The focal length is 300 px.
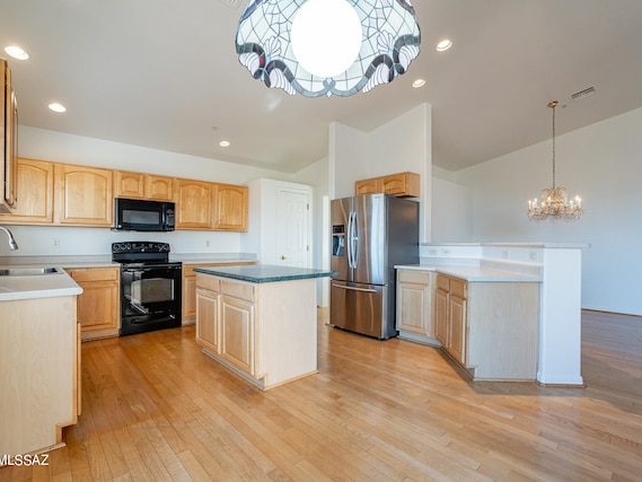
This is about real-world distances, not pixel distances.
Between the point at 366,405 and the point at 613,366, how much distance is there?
266 cm

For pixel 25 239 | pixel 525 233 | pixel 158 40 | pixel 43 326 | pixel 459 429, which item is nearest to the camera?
pixel 43 326

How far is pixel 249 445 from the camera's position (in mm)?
1728

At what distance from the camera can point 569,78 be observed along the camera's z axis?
4077 millimetres

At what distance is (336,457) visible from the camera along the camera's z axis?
164 cm

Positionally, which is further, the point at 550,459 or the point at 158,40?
the point at 158,40

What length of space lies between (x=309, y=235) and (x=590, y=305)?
5301mm

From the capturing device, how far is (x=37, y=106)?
3.19 m

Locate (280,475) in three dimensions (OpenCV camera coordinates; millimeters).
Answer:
(-206, 1165, 1499)

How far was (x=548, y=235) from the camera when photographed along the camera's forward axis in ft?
20.3

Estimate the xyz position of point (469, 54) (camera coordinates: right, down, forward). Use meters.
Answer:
(1.62, -2.04, 3.38)

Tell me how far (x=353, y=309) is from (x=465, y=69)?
3.22 m

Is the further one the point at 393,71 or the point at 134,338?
the point at 134,338

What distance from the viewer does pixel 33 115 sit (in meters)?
3.35

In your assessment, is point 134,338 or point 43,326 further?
point 134,338

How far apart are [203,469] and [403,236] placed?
3.24m

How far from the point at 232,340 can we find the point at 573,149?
6928 millimetres

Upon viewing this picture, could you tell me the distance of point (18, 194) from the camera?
3.29 m

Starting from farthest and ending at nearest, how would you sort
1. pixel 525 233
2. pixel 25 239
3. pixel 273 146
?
pixel 525 233
pixel 273 146
pixel 25 239

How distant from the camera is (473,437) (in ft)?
6.10

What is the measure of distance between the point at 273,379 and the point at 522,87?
474 cm

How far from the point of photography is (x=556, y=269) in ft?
8.54

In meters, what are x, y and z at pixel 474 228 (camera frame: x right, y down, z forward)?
(3.67, -0.30, 7.42)
